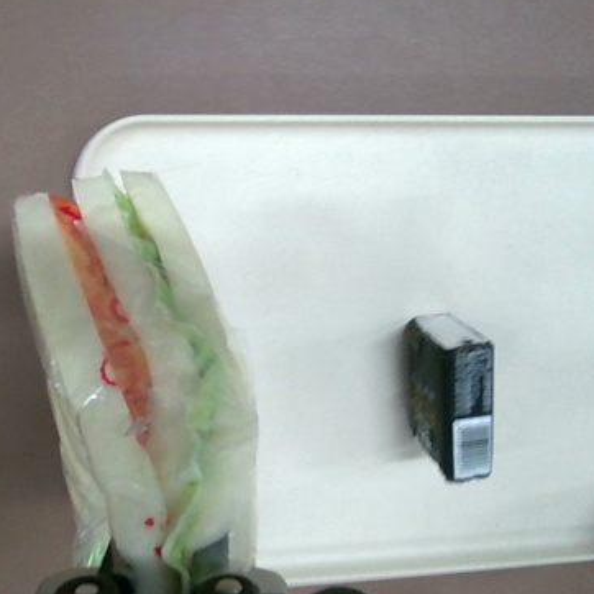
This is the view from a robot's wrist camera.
[INFO] deeper object, the cream tray vs the sandwich: the cream tray
[INFO] the small black box major axis length: 86 mm
[INFO] distance from camera to the small black box: 312 mm
